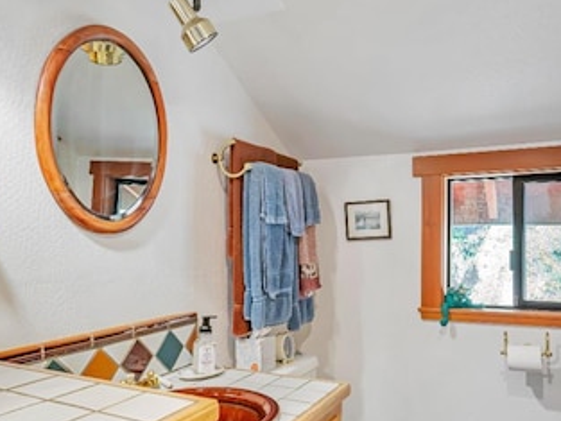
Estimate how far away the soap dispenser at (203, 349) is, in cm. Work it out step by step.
Opposite edges: (201, 316), (206, 376)
True span ≈ 19.2 cm
Span in pixels = √((206 − 201)² + (376 − 316)²) = 60 px
Focal length ≈ 500 px
Distance = focal length × true span ÷ span in pixels = 500 × 19.2 ÷ 60 = 160.0 cm
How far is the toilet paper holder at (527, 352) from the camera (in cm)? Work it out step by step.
Opposite edges: (501, 353), (552, 353)
True span ≈ 22.0 cm
Span in pixels = 552 − 501 = 51 px
Distance = focal length × true span ÷ span in pixels = 500 × 22.0 ÷ 51 = 215.7 cm
